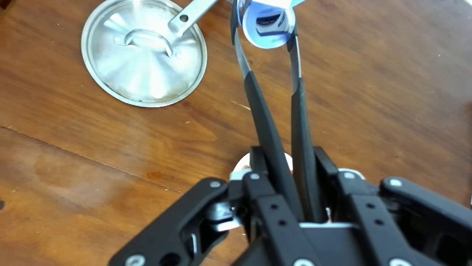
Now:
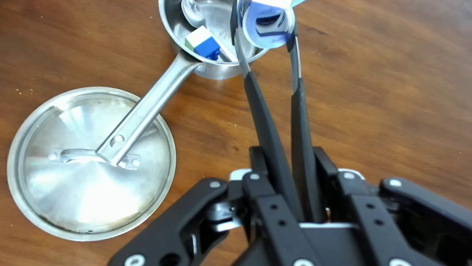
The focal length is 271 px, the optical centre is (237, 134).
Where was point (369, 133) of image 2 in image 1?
[349, 70]
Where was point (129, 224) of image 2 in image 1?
[169, 100]
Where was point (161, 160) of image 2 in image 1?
[196, 59]
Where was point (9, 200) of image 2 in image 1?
[81, 67]
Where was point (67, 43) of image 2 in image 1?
out of view
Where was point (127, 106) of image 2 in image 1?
[171, 14]
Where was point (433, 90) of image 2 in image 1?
[399, 48]
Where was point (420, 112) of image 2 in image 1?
[388, 62]
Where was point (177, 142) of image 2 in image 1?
[208, 49]
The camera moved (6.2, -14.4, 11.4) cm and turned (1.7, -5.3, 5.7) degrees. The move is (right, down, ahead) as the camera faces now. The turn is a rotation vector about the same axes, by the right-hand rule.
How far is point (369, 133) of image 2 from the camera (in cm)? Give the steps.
In image 1: (349, 70)
Lens distortion: small
Corrected for the turn = (349, 70) rotated by (-1.7, 5.3, -5.7) degrees = (372, 63)
Disparity in y = 63 − 133 = -70 px
Pixels from centre = 63 − 134 = -71 px
Depth = (focal length × move down − pixels from centre × move ahead) ÷ disparity = (271 × (-14.4) − (-71) × 11.4) ÷ (-70) = (-3902.4 − (-809.4)) ÷ (-70) = -3093 ÷ (-70) = 44.2 cm
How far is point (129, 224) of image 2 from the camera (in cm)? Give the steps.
In image 1: (169, 100)
Lens distortion: small
Corrected for the turn = (169, 100) rotated by (-1.7, 5.3, -5.7) degrees = (193, 114)
Disparity in y = 114 − 224 = -110 px
Pixels from centre = 114 − 134 = -20 px
Depth = (focal length × move down − pixels from centre × move ahead) ÷ disparity = (271 × (-14.4) − (-20) × 11.4) ÷ (-110) = (-3902.4 − (-228)) ÷ (-110) = -3674.4 ÷ (-110) = 33.4 cm
